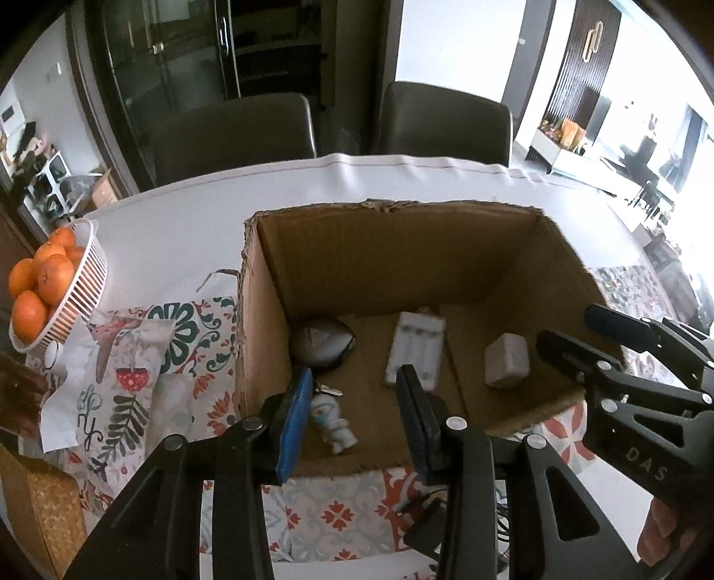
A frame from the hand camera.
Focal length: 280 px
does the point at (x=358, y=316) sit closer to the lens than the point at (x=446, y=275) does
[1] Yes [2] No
[2] No
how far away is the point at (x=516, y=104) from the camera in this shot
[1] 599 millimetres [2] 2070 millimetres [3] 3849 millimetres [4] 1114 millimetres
[2] 2070 millimetres
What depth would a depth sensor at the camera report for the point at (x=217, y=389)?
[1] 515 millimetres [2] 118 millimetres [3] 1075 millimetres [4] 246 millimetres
[4] 246 millimetres
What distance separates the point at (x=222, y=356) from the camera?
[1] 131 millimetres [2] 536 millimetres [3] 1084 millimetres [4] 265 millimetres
[4] 265 millimetres
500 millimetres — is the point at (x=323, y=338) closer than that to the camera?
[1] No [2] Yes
[2] Yes
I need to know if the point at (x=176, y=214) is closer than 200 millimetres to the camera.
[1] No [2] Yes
[1] No
